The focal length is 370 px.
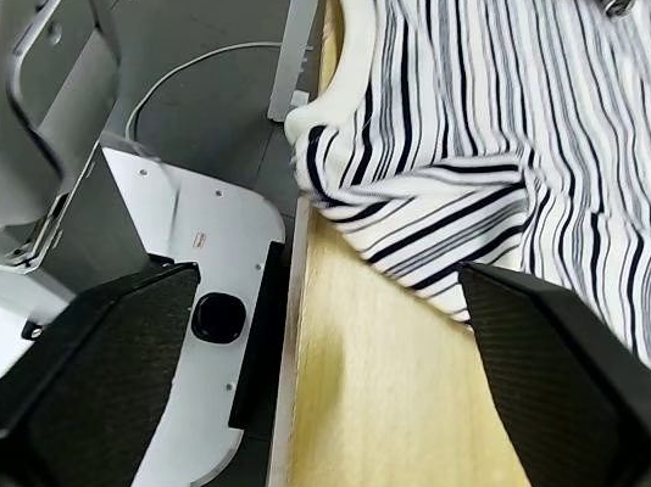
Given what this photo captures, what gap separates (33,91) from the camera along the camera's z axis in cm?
13.7

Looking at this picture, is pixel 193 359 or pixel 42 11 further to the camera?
pixel 193 359

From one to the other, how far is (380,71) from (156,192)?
60.0cm

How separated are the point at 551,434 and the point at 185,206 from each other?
0.678 metres

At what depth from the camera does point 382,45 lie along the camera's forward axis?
16.0 cm

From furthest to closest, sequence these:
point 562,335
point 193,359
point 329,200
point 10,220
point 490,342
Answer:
1. point 193,359
2. point 10,220
3. point 329,200
4. point 490,342
5. point 562,335

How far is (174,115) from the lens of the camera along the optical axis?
3.093 ft

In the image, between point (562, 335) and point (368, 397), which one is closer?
point (562, 335)

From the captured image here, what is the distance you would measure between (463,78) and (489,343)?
13.8 centimetres

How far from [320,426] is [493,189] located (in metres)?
0.102

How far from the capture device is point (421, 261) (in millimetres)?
129

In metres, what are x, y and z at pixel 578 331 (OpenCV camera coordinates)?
(0.041, 0.014, 0.059)

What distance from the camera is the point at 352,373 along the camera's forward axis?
12.4cm

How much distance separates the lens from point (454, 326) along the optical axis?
5.33 inches

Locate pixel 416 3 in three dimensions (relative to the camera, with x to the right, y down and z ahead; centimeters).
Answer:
(4.6, -12.0, 18.6)

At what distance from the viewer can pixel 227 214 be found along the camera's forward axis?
683 millimetres

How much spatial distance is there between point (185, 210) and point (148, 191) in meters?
0.070

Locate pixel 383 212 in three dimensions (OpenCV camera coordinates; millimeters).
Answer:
(20, -11, 127)

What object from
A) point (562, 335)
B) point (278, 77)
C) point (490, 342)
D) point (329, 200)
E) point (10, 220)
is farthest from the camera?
point (278, 77)

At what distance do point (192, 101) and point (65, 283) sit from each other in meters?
0.791

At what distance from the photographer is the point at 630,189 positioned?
184 millimetres

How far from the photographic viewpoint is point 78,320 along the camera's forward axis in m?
0.065

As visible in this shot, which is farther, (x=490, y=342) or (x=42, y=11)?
(x=42, y=11)
